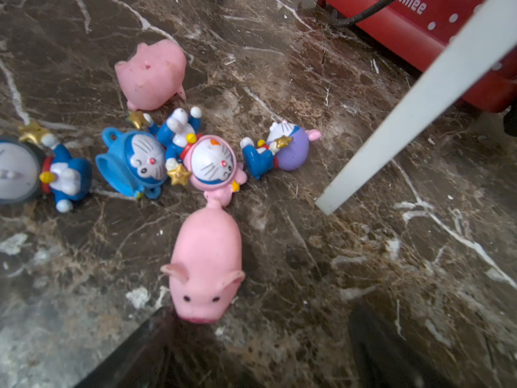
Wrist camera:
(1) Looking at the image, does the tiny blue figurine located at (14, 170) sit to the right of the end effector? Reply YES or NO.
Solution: NO
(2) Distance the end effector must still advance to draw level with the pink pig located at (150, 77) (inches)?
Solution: 3.4 inches along the approach axis.
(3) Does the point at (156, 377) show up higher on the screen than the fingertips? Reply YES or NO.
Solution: NO.
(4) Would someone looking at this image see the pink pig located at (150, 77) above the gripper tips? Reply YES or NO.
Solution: YES.
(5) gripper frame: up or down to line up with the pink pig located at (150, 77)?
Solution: It's up.
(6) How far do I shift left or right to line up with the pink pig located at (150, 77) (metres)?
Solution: About 0.072 metres left.
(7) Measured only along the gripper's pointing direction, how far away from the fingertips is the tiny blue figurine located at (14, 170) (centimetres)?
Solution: Looks like 2.4 centimetres.
